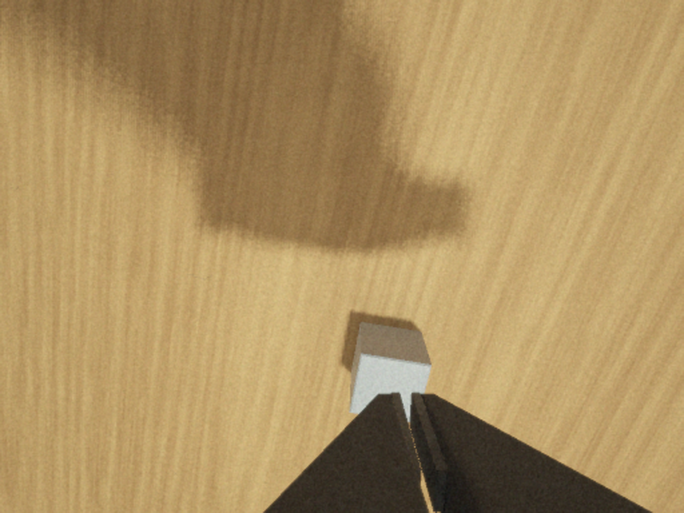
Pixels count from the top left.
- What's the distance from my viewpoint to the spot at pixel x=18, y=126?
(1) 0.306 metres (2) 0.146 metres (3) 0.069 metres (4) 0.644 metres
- (2)
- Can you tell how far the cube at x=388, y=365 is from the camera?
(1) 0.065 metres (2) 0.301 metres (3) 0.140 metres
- (3)
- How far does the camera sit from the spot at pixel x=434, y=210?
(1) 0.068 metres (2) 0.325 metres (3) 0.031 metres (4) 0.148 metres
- (4)
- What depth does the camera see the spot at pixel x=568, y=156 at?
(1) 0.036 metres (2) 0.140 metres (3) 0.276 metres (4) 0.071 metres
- (2)
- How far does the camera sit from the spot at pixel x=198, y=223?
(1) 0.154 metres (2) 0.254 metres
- (1)
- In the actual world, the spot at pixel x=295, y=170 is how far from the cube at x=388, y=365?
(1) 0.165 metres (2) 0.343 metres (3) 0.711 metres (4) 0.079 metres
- (4)
